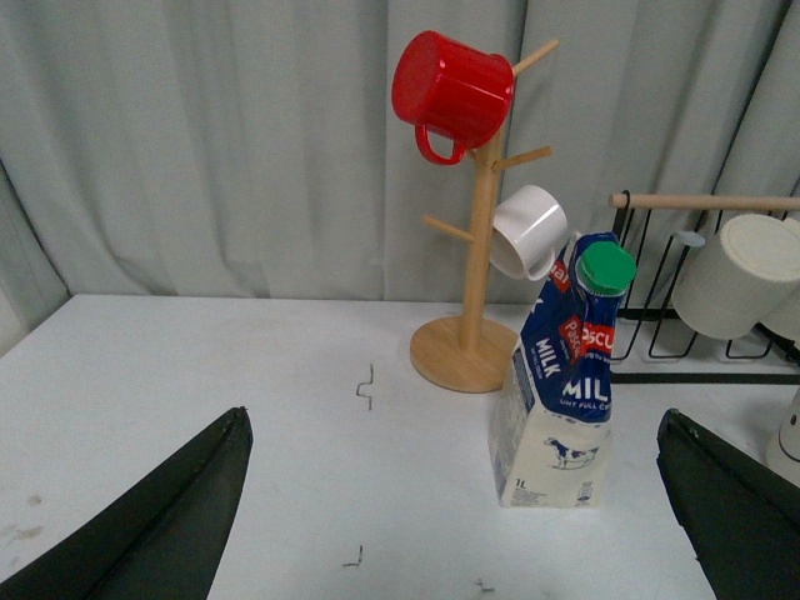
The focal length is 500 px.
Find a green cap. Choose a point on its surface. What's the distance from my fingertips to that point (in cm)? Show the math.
Where the fingertips would meet: at (443, 412), depth ≈ 10.2 cm
Green cap: at (606, 268), depth ≈ 28.4 cm
Forward = object depth - fingertip depth = 28.4 - 10.2 = 18.2 cm
Right of the fingertips ≈ 10.9 cm
Down from the fingertips ≈ -4.4 cm
Total distance = √(forward² + right² + down²) = √(18.2² + 10.9² + (-4.4)²) = 21.7 cm
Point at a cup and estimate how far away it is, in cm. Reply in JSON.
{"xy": [451, 88], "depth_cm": 35.0}
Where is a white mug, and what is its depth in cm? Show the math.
Location: (738, 278)
Opposite edges: (707, 244), (771, 309)
Span in pixels = √((771 - 707)² + (309 - 244)²) = 91 px
Physical span ≈ 7.7 cm
Depth = focal length × physical span / span in pixels = 500 × 7.7 / 91 = 42.3 cm
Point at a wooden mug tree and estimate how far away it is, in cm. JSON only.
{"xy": [463, 353], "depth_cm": 52.4}
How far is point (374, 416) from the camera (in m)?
0.46
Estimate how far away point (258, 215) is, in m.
0.55
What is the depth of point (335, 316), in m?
0.61
